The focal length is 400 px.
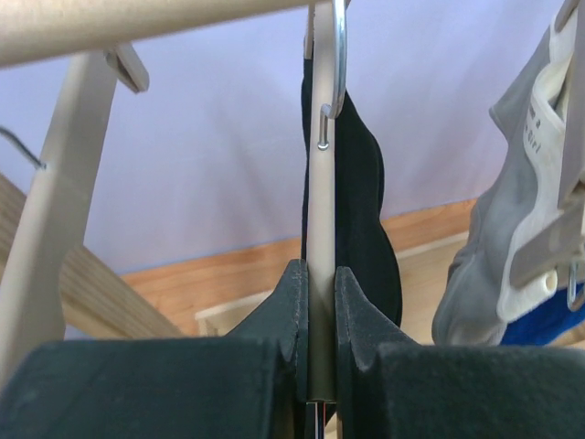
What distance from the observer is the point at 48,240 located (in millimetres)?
165

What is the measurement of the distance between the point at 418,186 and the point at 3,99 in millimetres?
586

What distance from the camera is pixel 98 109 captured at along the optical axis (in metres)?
0.215

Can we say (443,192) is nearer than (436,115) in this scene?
No

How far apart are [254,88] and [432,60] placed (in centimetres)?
22.9

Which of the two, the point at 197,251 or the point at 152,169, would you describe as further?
the point at 197,251

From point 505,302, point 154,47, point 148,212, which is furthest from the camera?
point 148,212

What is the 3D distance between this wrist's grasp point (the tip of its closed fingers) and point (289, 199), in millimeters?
512

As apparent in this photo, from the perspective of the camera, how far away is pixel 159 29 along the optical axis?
0.131 metres

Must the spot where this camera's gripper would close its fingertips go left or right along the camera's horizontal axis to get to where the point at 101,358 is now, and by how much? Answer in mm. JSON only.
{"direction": "left", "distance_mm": 30}

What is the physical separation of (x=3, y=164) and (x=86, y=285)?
1.229 ft

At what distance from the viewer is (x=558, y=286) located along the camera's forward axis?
0.497 feet

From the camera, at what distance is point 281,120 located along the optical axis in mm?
530

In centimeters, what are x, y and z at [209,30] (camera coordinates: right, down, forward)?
(-8.6, -19.9, 42.6)

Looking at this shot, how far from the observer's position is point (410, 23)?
447 millimetres

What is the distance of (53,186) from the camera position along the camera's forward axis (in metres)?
0.174

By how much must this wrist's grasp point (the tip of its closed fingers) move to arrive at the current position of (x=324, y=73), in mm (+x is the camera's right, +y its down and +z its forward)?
(-1, -75, 0)

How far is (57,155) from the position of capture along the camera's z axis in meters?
0.181

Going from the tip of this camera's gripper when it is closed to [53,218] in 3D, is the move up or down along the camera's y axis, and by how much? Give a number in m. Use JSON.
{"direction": "up", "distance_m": 0.021}

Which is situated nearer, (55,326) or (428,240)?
(55,326)

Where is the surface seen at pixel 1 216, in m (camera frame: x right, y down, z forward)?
(-0.134, -0.001, 0.194)

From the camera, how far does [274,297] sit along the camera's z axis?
4.13 inches

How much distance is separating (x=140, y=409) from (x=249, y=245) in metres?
0.712

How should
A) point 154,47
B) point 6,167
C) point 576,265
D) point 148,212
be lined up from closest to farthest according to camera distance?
1. point 576,265
2. point 154,47
3. point 6,167
4. point 148,212

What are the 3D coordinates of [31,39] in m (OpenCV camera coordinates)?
(-0.077, -0.053, 0.124)

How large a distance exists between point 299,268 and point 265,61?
0.392 m

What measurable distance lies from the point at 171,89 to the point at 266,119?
0.393 feet
